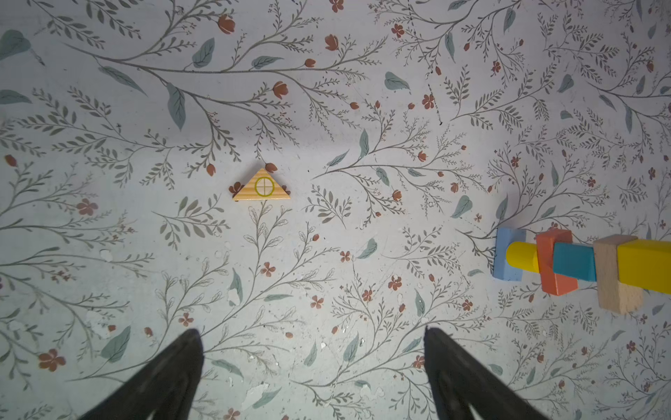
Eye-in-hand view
What depth would a depth sensor at the camera report for the spot at pixel (332, 251)? A rough figure will do. Answer: In this image, the depth of the spot at pixel (332, 251) is roughly 0.26 meters.
What's the distance to the spot at pixel (43, 318) from the camera position? A rough figure will do. Answer: The range from the camera to the spot at pixel (43, 318) is 0.20 meters.
Let me know the depth of the spot at pixel (583, 213). A rough figure will do. Answer: The depth of the spot at pixel (583, 213) is 0.33 meters.
what is distance between the spot at pixel (583, 213) and the spot at pixel (246, 29)
A rough figure will do. Answer: Straight-line distance, the spot at pixel (583, 213) to the spot at pixel (246, 29): 0.49 meters.
Now find how far the spot at pixel (332, 251) is from the spot at pixel (162, 107). A rough figure will do. Answer: The distance of the spot at pixel (162, 107) from the spot at pixel (332, 251) is about 0.21 meters.
Give the depth of the spot at pixel (246, 29) relative to the camera. A rough figure will do. Answer: As far as I can tell, the spot at pixel (246, 29) is 0.23 meters from the camera.
